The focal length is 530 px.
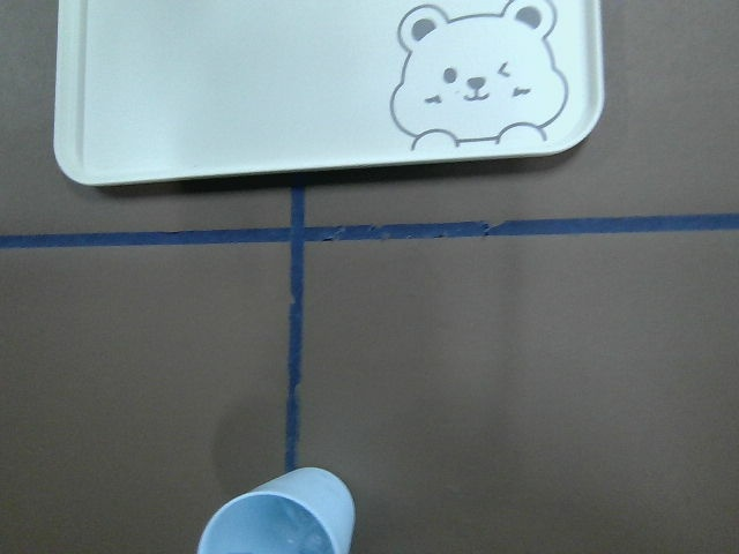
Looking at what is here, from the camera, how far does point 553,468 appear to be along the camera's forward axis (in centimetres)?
32.8

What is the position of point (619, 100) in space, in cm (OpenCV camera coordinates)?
(15.6, -11.0, 33.5)

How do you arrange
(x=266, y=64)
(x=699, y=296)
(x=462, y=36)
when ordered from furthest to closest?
(x=266, y=64) → (x=462, y=36) → (x=699, y=296)

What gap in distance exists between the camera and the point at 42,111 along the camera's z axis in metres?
0.41

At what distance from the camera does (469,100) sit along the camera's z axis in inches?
13.81

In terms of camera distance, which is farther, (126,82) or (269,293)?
(126,82)

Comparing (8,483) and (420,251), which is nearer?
(420,251)

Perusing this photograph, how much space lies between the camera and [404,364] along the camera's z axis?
0.35 meters

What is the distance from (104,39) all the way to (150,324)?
22.0 centimetres

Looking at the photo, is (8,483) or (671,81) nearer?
(671,81)

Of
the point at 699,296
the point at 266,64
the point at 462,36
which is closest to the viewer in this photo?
the point at 699,296

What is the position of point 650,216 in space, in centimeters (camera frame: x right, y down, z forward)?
(17.2, -3.6, 32.8)

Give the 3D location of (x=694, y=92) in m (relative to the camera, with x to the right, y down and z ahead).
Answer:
(0.199, -0.112, 0.328)

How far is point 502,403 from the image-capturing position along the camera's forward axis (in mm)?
336

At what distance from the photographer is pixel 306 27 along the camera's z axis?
37.6 centimetres

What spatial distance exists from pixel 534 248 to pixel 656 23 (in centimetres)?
16.1

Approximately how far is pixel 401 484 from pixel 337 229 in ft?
0.57

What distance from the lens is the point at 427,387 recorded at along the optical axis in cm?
34.5

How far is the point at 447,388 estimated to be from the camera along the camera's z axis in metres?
0.34

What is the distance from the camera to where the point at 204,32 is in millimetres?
390

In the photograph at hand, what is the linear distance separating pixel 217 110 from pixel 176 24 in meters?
0.08

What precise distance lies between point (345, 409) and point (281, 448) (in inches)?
2.07

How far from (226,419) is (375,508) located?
117mm
